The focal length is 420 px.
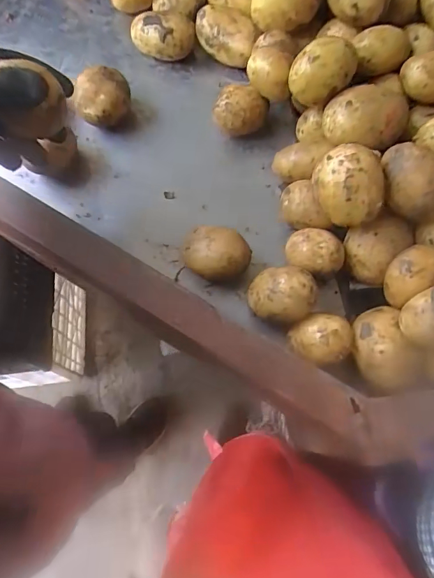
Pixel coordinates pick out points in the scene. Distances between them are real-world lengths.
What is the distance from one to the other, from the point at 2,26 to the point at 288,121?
393mm

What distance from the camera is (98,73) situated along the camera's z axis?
0.427 m

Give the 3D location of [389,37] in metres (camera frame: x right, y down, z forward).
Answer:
(0.166, -0.243, 0.403)

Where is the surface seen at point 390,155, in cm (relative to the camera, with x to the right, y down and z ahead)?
(15.0, -11.5, 36.0)

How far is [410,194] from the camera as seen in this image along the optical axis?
1.134 feet

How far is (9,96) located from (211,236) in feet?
0.616

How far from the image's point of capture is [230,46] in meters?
0.470

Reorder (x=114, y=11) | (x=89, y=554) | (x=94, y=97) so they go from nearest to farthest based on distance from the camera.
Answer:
(x=94, y=97) → (x=114, y=11) → (x=89, y=554)

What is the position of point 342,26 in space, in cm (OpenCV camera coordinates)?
(13.1, -27.5, 43.6)

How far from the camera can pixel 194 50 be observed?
48.9cm

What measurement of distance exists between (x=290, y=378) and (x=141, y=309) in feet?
0.441

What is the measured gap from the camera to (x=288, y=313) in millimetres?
348

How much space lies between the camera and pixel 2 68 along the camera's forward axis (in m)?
0.297

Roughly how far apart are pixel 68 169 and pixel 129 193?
0.227 feet

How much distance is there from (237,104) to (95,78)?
5.79 inches

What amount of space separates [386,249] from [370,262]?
0.018 m

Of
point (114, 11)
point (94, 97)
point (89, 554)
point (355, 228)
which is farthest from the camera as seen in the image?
point (89, 554)

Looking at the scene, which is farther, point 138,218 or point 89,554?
point 89,554

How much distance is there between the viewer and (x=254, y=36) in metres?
0.451

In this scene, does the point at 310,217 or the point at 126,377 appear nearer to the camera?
the point at 310,217

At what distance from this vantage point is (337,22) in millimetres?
442

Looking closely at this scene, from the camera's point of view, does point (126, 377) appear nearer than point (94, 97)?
No

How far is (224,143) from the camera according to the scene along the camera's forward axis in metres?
0.460
